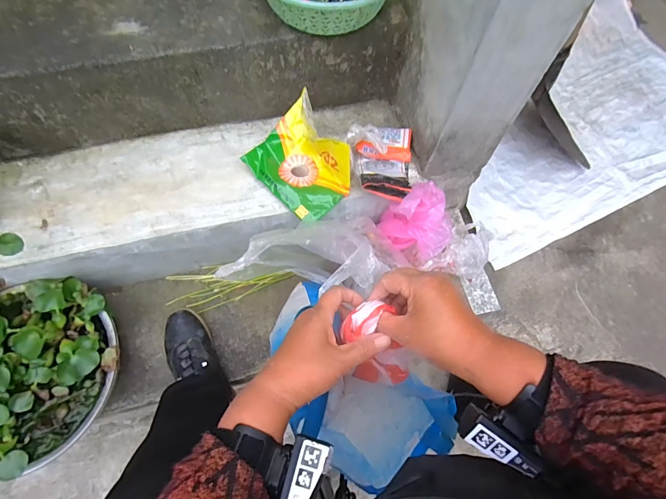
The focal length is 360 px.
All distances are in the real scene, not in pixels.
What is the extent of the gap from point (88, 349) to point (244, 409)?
1.667 ft

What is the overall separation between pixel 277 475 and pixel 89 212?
0.663m

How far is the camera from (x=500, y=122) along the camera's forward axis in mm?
681

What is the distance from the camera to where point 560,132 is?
972mm

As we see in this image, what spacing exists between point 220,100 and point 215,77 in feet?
0.183

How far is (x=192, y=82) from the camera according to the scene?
2.354 ft

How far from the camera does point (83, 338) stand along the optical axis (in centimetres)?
67.8

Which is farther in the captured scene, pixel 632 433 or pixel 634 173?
pixel 634 173

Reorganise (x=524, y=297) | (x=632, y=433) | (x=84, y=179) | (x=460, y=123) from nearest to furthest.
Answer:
(x=632, y=433) < (x=460, y=123) < (x=84, y=179) < (x=524, y=297)

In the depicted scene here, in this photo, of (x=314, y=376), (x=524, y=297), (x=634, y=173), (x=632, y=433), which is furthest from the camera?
(x=634, y=173)

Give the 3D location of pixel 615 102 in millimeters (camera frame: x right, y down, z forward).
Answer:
(965, -503, 1247)

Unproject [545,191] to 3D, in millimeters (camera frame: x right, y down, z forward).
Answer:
(648, -178, 1114)

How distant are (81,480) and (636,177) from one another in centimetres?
173.7

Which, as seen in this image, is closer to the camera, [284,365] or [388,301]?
[284,365]

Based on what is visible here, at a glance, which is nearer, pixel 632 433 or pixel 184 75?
pixel 632 433

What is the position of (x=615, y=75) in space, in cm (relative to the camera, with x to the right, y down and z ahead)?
(101.8, -62.5, 131.3)

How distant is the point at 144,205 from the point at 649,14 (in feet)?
6.784

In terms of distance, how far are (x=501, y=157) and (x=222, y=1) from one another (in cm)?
87.9

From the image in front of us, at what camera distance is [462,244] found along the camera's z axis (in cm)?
79.9

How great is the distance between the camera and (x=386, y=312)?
37.6 centimetres

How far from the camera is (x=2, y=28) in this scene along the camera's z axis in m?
0.650

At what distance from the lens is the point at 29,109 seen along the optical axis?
2.213 ft

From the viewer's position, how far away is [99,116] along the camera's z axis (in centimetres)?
72.5
